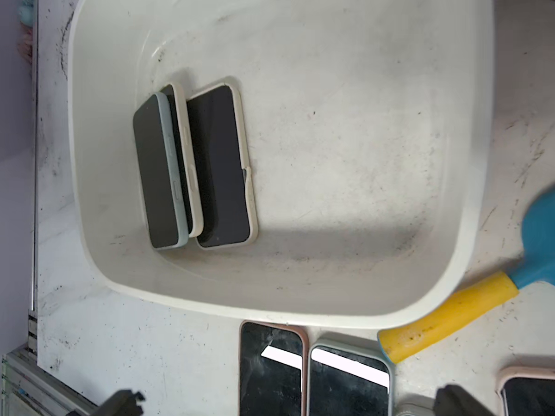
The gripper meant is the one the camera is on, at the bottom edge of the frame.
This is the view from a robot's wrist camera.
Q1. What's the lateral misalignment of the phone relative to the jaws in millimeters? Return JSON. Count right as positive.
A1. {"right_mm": -142}

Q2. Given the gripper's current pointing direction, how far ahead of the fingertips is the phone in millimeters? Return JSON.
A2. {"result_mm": 260}

